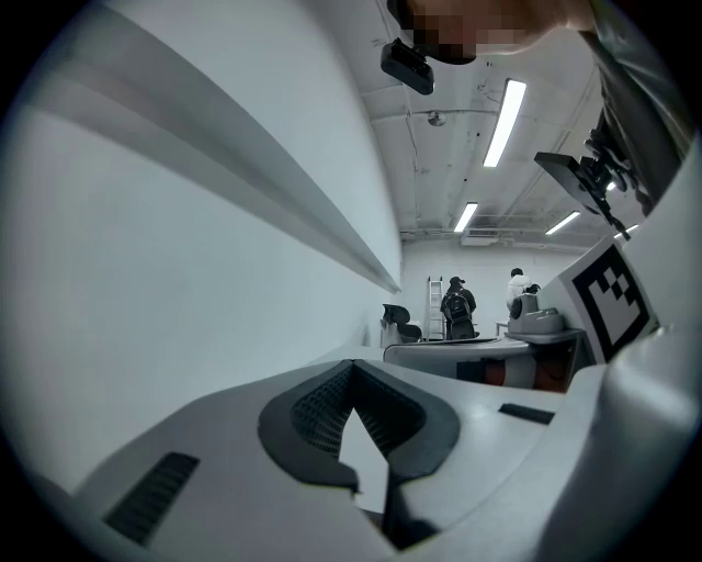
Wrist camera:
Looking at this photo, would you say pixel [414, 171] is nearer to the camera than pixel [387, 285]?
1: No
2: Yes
2

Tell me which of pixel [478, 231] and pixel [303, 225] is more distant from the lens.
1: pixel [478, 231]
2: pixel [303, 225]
1

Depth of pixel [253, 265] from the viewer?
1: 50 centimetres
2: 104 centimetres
1

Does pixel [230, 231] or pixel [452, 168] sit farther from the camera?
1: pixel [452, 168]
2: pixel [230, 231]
1

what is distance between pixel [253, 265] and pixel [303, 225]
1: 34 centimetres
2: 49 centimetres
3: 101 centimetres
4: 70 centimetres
1

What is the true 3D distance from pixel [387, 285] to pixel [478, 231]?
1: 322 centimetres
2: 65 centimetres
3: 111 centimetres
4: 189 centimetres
1

